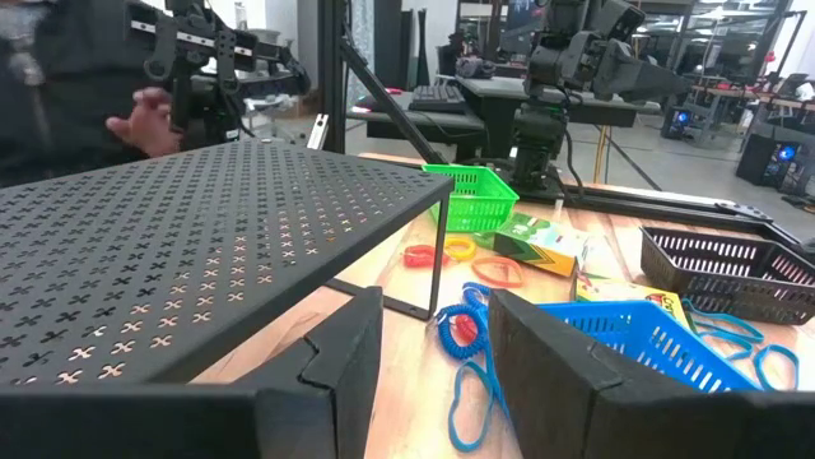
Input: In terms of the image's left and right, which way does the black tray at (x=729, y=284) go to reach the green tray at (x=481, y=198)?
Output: left
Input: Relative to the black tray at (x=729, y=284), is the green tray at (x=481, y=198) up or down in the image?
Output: up
